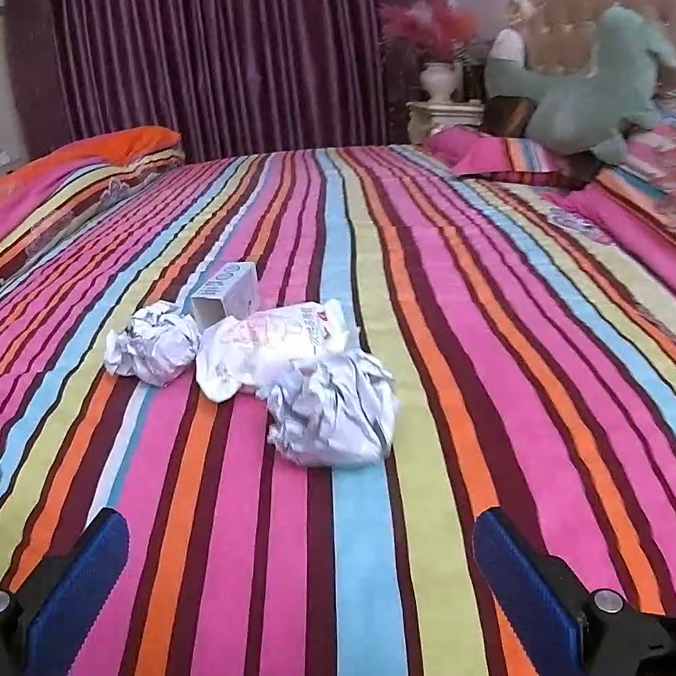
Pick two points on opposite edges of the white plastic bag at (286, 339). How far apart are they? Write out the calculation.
Physical span ≈ 12.1 cm
Endpoints: (196, 368), (345, 321)
Apparent span = √((345 - 196)² + (368 - 321)²) = 156 px
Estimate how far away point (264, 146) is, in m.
2.45
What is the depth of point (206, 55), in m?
2.03
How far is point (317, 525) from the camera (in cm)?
22.4
